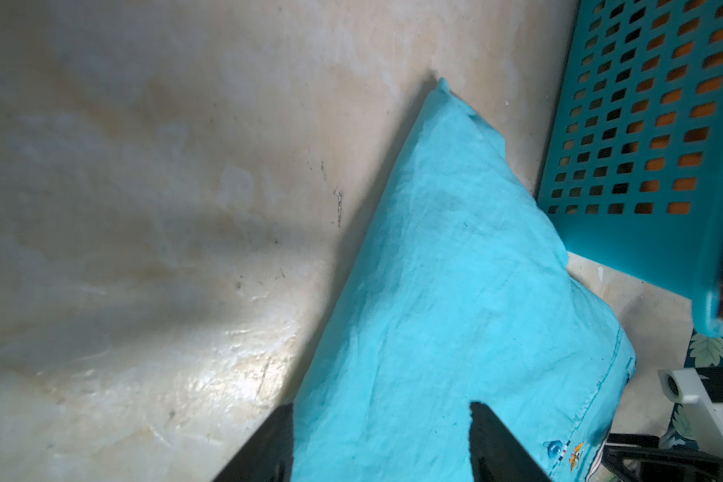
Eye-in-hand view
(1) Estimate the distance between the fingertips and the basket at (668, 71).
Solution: About 8.1 in.
